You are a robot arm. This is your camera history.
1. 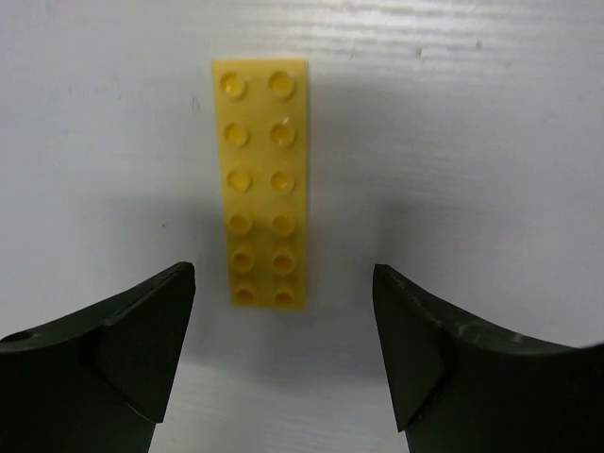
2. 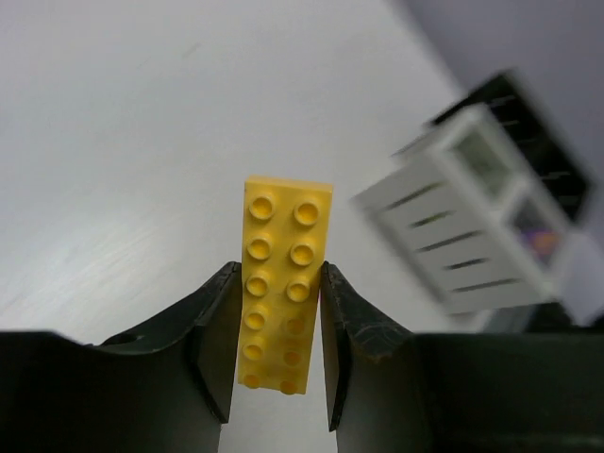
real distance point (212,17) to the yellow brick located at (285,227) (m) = 0.425
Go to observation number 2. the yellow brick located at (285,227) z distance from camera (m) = 0.137
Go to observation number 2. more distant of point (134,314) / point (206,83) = point (206,83)
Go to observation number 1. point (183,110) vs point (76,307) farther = point (76,307)
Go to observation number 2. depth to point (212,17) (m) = 0.456
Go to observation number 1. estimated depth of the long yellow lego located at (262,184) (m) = 0.136
